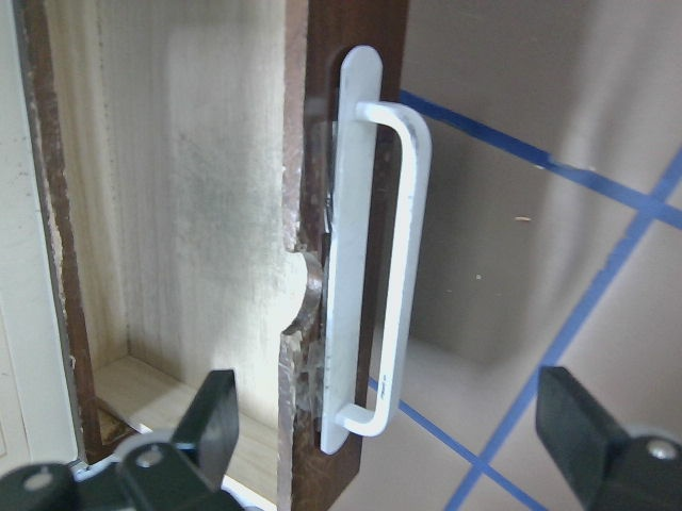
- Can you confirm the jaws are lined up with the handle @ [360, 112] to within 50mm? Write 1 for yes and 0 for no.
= 0
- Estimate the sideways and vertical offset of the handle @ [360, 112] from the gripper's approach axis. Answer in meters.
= 0.008 left and 0.085 up
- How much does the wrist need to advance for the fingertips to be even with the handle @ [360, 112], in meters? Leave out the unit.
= 0.061
